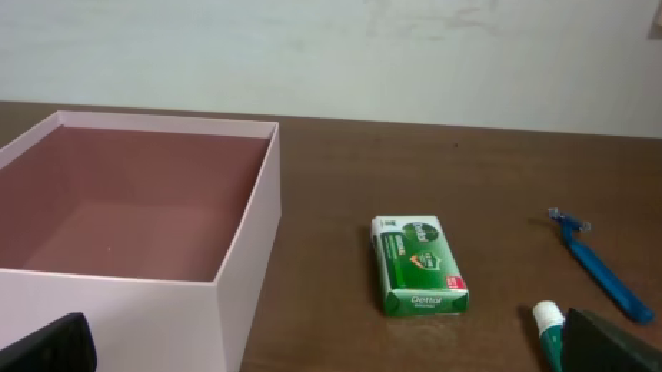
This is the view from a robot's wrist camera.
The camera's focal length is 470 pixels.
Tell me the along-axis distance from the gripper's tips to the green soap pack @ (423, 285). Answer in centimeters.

18.1 centimeters

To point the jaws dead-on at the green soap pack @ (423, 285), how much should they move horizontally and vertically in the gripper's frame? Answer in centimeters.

right: 7.2 centimeters, then down: 13.1 centimeters

